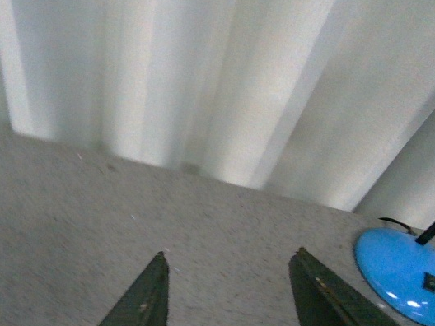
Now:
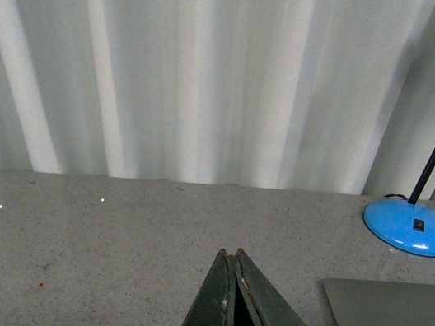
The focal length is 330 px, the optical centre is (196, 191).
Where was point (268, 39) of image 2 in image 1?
out of view
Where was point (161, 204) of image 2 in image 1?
[75, 191]
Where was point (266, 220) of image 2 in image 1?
[225, 239]
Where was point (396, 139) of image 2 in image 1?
[417, 150]
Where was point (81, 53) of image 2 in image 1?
out of view
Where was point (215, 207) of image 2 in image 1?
[156, 206]
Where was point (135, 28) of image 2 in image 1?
out of view
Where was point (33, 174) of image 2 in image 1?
out of view
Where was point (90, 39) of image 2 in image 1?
out of view
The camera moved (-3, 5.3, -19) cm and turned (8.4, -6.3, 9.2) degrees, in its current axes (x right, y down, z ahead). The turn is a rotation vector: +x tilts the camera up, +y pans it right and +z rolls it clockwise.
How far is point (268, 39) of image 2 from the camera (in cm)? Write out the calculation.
Match in image 1: out of view, so can't triangulate
Depth ≈ 51.3 cm
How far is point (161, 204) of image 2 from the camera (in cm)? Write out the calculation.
Match in image 1: (75, 191)
Lens distortion: small
Without the rotation = (75, 191) rotated by (-8.4, 6.3, -9.2) degrees = (119, 255)
Disparity in y = 255 - 204 = 51 px
Pixels from centre = 255 - 191 = 64 px
Depth = (focal length × move down - pixels from centre × move ahead) / disparity = (330 × 5.3 - 64 × (-19)) / 51 = (1749 - (-1216)) / 51 = 2965 / 51 = 58.1 cm
